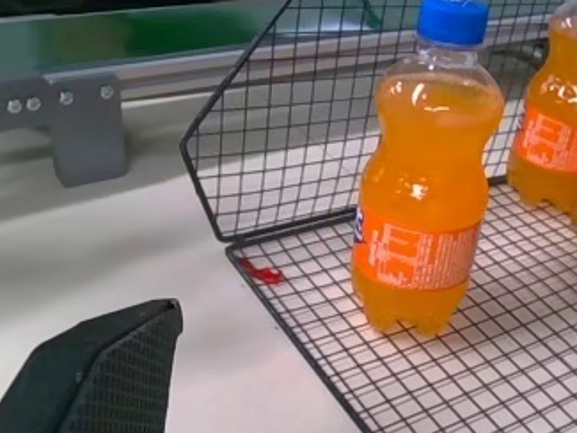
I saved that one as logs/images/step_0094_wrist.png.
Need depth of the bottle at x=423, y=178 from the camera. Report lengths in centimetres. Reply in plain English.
From the lens, the bottle at x=423, y=178 is about 31.1 cm away.
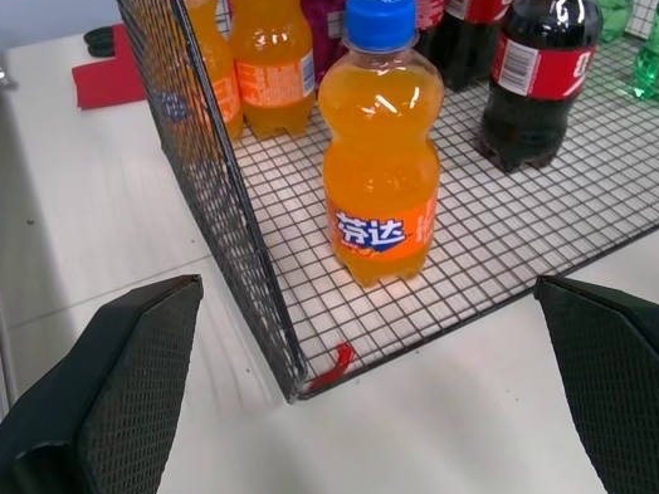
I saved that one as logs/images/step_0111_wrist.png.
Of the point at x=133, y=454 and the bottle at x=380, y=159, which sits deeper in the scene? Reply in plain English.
Seen from the camera, of the point at x=133, y=454 and the bottle at x=380, y=159 the further one is the bottle at x=380, y=159.
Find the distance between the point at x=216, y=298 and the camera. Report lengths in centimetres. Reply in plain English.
The point at x=216, y=298 sits 31.0 cm from the camera.
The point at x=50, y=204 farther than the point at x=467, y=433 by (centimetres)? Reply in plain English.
Relative to the point at x=467, y=433, the point at x=50, y=204 is further back by 11.6 cm.
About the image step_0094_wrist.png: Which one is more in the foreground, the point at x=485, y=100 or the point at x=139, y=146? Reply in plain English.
The nearer to the camera, of the point at x=485, y=100 and the point at x=139, y=146, is the point at x=485, y=100.
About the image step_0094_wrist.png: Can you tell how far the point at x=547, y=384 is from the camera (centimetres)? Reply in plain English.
Relative to the camera, the point at x=547, y=384 sits at a depth of 34.1 cm.
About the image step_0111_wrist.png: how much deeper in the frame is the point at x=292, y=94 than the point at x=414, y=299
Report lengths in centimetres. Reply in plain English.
The range offset of the point at x=292, y=94 beyond the point at x=414, y=299 is 7.4 cm.
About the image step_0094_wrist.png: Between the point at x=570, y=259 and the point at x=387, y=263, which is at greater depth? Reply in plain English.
From the camera's viewpoint, the farther of the point at x=570, y=259 and the point at x=387, y=263 is the point at x=570, y=259.
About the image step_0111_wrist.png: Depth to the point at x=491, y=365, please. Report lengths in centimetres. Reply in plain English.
By my estimate, the point at x=491, y=365 is 27.7 cm from the camera.
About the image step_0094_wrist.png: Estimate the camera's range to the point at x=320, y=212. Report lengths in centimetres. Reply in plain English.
The z-distance from the camera to the point at x=320, y=212 is 45.6 cm.
